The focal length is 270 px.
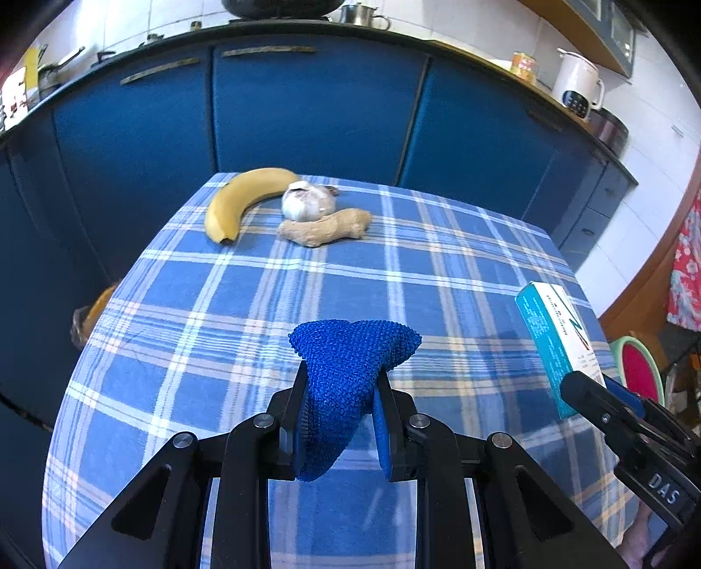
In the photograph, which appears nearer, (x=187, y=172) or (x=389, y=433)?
(x=389, y=433)

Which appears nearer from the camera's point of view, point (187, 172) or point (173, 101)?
point (173, 101)

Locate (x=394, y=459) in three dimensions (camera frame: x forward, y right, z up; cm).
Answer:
(6.7, 1.4, -4.6)

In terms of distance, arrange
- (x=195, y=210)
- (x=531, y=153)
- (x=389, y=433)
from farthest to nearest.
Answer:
1. (x=531, y=153)
2. (x=195, y=210)
3. (x=389, y=433)

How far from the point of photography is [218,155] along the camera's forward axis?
41.8 centimetres

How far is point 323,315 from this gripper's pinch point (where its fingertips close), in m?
0.074

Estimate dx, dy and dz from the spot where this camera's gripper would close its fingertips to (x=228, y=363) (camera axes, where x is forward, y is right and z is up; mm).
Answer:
(33, -76, -8)

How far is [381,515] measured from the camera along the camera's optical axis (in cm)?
11.4

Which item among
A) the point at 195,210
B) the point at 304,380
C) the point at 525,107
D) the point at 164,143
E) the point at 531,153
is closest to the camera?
the point at 304,380

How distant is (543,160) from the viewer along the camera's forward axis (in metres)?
0.533

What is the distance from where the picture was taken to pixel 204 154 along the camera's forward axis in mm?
403

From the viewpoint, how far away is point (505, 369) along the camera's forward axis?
7.27 inches

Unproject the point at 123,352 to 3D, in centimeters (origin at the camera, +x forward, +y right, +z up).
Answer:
(15.0, -16.6, -4.1)

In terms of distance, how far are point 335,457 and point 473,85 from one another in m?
0.633

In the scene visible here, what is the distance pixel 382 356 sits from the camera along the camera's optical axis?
108 millimetres

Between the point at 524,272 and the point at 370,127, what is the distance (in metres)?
0.379

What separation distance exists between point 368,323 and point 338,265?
0.125 meters

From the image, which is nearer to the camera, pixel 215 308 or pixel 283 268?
pixel 215 308

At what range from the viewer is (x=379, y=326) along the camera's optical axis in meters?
0.116

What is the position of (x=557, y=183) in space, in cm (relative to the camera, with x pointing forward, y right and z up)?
(60.3, 68.1, 36.9)

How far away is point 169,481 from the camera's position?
0.047 metres

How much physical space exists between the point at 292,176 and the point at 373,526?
0.339 metres

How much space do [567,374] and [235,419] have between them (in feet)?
0.641

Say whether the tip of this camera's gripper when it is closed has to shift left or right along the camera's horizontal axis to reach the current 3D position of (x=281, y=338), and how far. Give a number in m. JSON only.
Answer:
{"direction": "left", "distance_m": 0.043}

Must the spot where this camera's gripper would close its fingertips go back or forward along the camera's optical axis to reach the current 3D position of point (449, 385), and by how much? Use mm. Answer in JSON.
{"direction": "forward", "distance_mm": 42}

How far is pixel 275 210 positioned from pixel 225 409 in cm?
21.7

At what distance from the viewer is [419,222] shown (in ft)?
0.973
